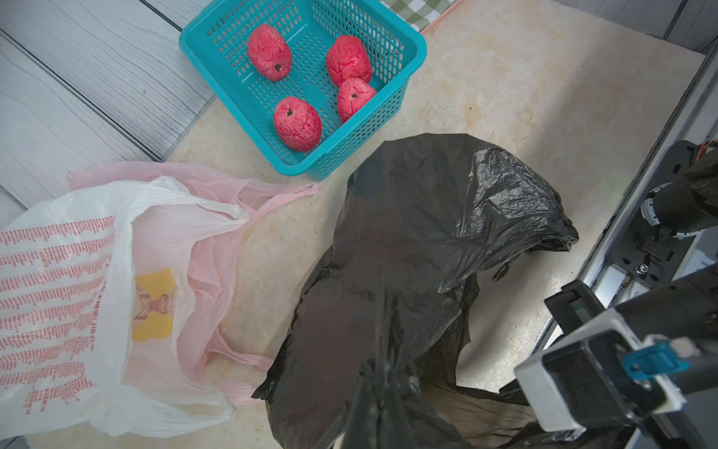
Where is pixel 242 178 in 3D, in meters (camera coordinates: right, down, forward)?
(-0.208, -0.075, 0.470)

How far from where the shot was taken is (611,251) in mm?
334

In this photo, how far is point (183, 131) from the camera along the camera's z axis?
1.703ft

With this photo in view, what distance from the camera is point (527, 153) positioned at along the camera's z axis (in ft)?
1.285

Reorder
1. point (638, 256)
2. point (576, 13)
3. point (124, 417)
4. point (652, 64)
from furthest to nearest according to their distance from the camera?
point (576, 13)
point (652, 64)
point (638, 256)
point (124, 417)

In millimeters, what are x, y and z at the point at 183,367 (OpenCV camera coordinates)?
(-230, 177, 339)

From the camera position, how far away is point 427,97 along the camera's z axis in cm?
44.5

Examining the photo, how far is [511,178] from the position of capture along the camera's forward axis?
0.837ft

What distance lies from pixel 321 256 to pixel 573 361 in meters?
0.329

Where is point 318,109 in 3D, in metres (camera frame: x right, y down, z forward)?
(-0.072, -0.192, 0.471)

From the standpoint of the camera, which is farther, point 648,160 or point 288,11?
point 288,11

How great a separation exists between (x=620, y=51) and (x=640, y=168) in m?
0.191

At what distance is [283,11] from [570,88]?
0.505 m

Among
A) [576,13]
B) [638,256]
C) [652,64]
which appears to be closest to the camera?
[638,256]

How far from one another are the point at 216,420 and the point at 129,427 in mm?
97

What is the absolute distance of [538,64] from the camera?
1.396 feet

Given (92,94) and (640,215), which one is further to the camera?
(92,94)

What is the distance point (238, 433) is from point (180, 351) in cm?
13.6

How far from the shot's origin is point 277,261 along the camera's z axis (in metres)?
0.416

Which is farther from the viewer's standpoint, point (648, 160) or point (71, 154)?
point (71, 154)

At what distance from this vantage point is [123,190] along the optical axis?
324mm

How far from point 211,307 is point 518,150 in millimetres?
515

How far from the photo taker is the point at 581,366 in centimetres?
11.3
